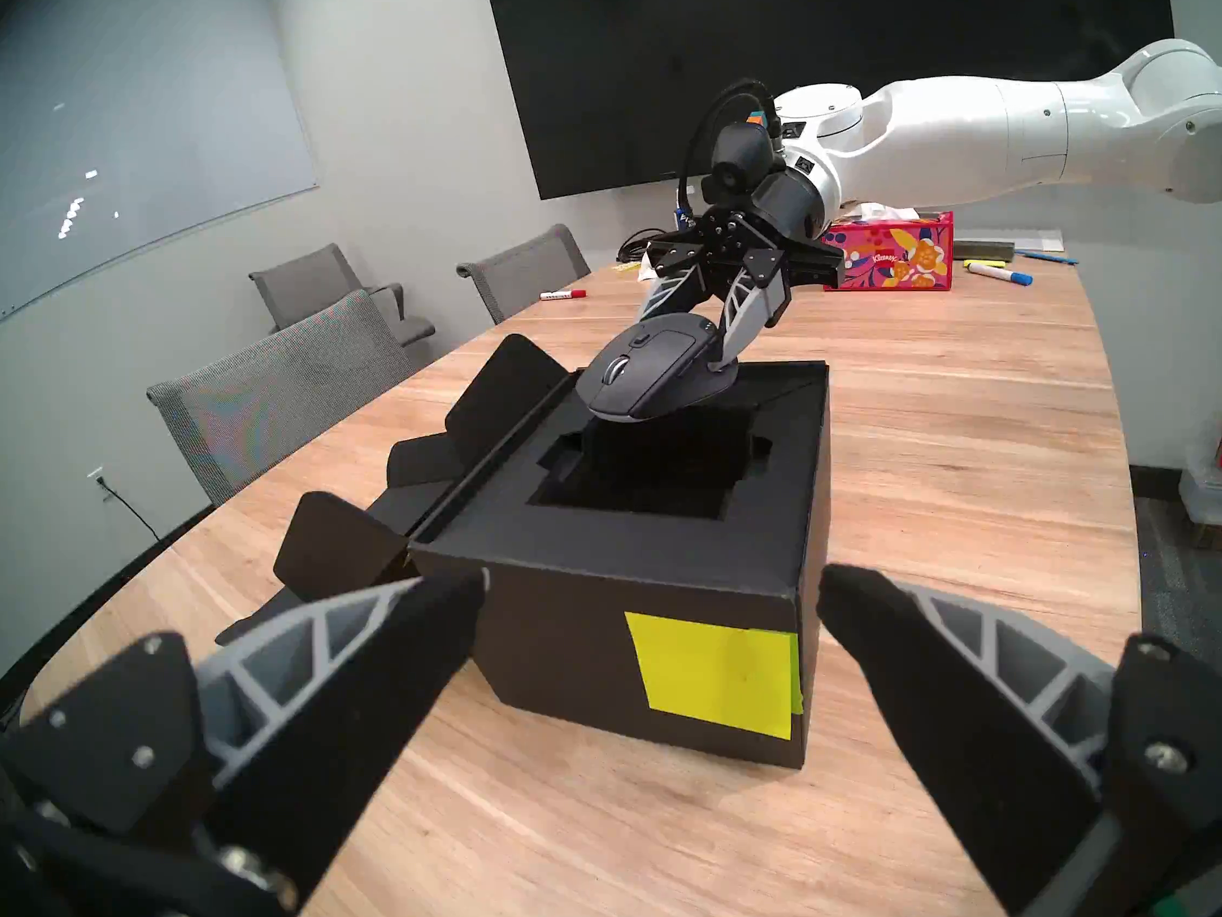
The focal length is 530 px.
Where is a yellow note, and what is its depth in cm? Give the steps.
Pixel: (717, 673)
Endpoints: (639, 668), (798, 688)
Size in the image = sqrt((798 - 639)^2 + (688 - 668)^2) = 160 px
Physical size ≈ 8.0 cm
Depth = focal length * physical size / size in the image = 530 * 8.0 / 160 = 26.5 cm
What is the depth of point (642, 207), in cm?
161.9
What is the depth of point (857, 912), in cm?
21.5
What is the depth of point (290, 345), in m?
0.897
